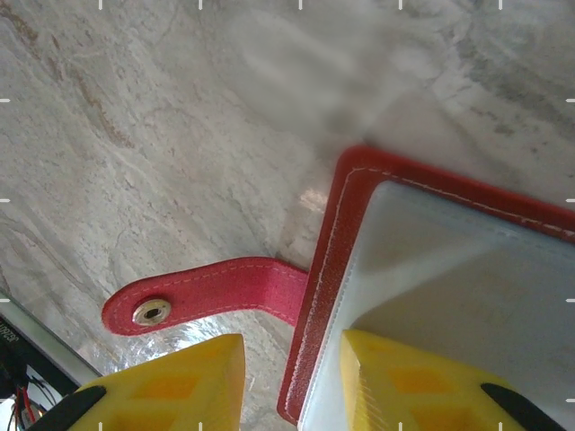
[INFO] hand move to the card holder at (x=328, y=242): right 0.9 cm, then up 2.8 cm, then forward 0.8 cm
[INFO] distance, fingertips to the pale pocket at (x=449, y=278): 4.4 cm
